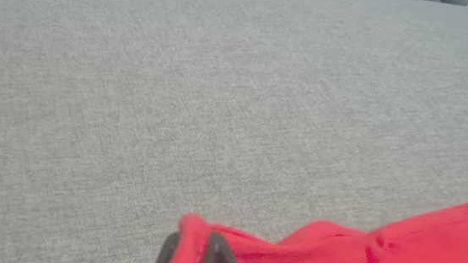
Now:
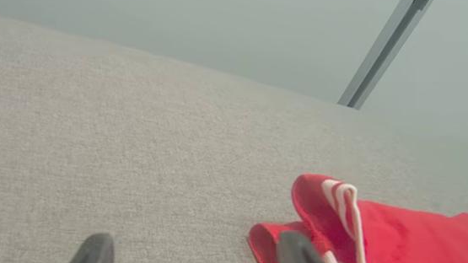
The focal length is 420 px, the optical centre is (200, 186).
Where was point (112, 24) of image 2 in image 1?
out of view
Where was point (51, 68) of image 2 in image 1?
[195, 104]
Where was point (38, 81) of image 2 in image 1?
[194, 147]
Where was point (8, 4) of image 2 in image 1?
out of view
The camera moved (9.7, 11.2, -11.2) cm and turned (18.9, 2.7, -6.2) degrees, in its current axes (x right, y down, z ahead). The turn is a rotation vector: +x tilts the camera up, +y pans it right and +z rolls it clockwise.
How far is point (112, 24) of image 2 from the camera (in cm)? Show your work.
Match in image 1: out of view, so can't triangulate
Depth ~ 64.8 cm
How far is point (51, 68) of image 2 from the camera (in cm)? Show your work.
Match in image 1: (195, 104)
Lens distortion: small
With the camera's turn undone = (195, 104) rotated by (-18.9, -2.7, 6.2) degrees = (176, 243)
Shift in y = 243 - 68 = 175 px
Pixels from centre = 243 - 186 = 57 px
Depth = (focal length * move down - pixels from centre * move ahead) / shift = (420 * 11.2 - 57 * (-11.2)) / 175 = (4704 - (-638.4)) / 175 = 5342.4 / 175 = 30.5 cm
